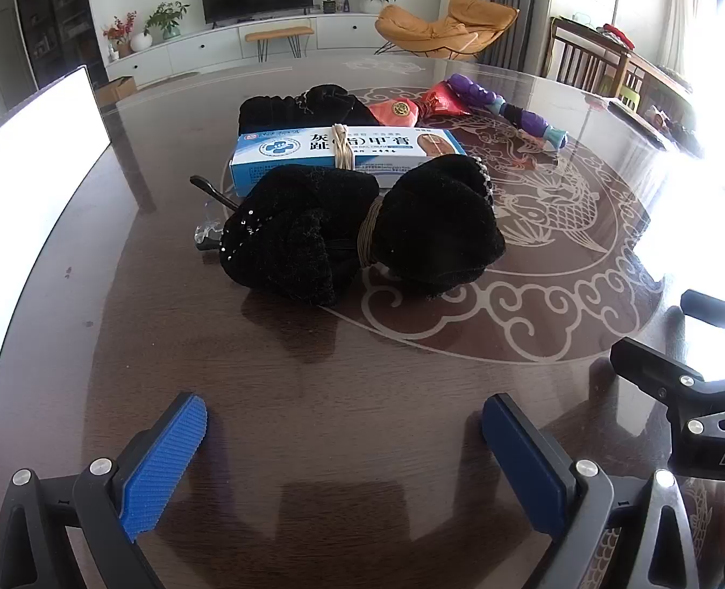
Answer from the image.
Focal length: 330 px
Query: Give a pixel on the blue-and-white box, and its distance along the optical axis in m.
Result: (x=385, y=150), 0.188 m
